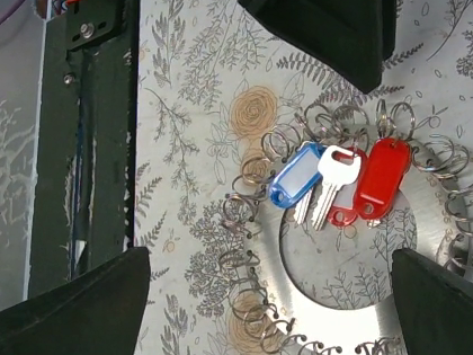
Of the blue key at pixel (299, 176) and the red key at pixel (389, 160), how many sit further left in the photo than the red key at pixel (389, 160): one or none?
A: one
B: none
A: one

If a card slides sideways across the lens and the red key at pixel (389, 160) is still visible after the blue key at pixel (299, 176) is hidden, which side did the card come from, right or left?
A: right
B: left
B: left

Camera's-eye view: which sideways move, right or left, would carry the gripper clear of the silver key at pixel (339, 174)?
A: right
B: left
B: left

